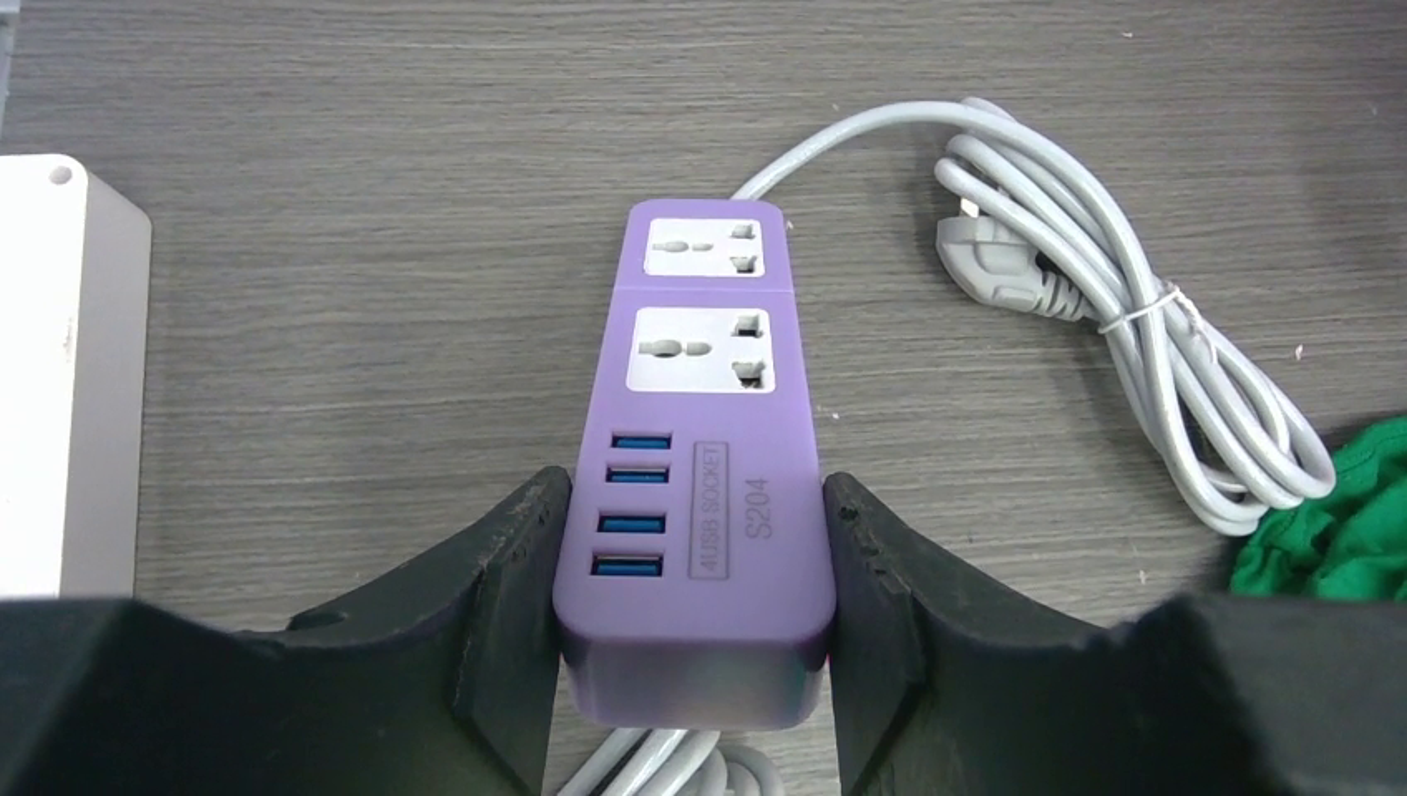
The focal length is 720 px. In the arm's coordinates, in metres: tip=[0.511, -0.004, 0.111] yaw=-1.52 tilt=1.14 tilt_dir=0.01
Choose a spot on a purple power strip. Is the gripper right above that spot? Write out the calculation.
Purple power strip: at (696, 584)
Going straight down, the gripper lands at: (691, 488)
Error right in the image ≈ -0.001 m
Error up in the image ≈ -0.020 m
Image right, in the arm's axes = (cos(yaw), sin(yaw)) = (cos(-1.52), sin(-1.52)) = (0.051, -0.999)
Image up, in the arm's axes = (-sin(yaw), cos(yaw)) = (0.999, 0.051)
Move = error right * image right + error up * image up = -0.001 * (0.051, -0.999) + (-0.020) * (0.999, 0.051) = (-0.020, 0.000) m
New position = tip + move = (0.511, -0.004) + (-0.020, 0.000) = (0.491, -0.004) m
Length of the move = sqrt((-0.020)^2 + 0.000^2) = 0.02000 m
Lined up (within 0.02 m)? 0.02000 >= 0.02, so no
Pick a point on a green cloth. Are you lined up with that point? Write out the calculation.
Green cloth: at (1326, 548)
Going straight down, the gripper lands at: (691, 488)
Error right in the image ≈ 0.221 m
Error up in the image ≈ -0.008 m
Image right, in the arm's axes = (cos(yaw), sin(yaw)) = (cos(-1.52), sin(-1.52)) = (0.051, -0.999)
Image up, in the arm's axes = (-sin(yaw), cos(yaw)) = (0.999, 0.051)
Move = error right * image right + error up * image up = 0.221 * (0.051, -0.999) + (-0.008) * (0.999, 0.051) = (0.003, -0.221) m
New position = tip + move = (0.511, -0.004) + (0.003, -0.221) = (0.514, -0.225) m
Length of the move = sqrt(0.003^2 + (-0.221)^2) = 0.221 m
Lined up (within 0.02 m)? 0.221 >= 0.02, so no
